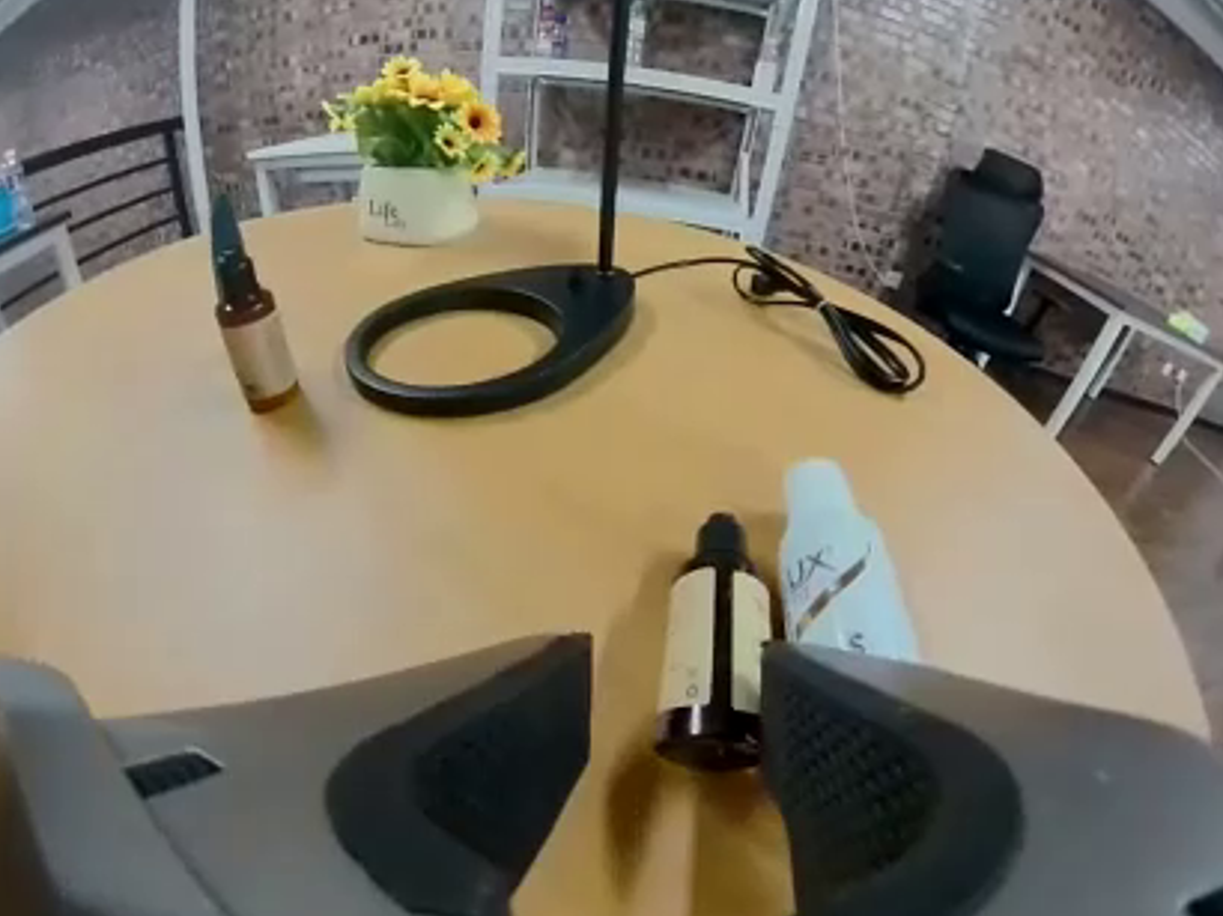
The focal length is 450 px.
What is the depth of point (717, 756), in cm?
10.0
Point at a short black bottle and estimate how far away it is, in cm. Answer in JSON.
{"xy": [723, 604], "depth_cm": 13.2}
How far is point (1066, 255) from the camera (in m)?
2.03
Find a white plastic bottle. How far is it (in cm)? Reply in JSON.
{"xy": [842, 595], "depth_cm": 12.0}
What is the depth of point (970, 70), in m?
1.58
